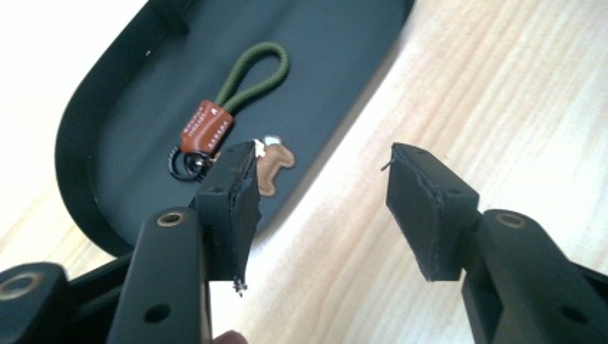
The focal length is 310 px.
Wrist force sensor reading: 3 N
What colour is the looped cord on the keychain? The looped cord is dark green.
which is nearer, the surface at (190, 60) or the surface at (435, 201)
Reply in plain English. Comparing the surface at (190, 60) with the surface at (435, 201), the nearer to the camera is the surface at (435, 201).
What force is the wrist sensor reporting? The wrist force sensor is reporting 3 N.
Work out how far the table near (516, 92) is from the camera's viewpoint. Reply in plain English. In this image, the depth of the table near (516, 92) is roughly 8.8in.
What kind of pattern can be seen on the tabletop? Light wood grain
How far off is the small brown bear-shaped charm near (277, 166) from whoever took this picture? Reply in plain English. The camera's distance to the small brown bear-shaped charm near (277, 166) comes out to 8.6in.
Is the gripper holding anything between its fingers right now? No, the gripper's fingers are open with nothing held between them.
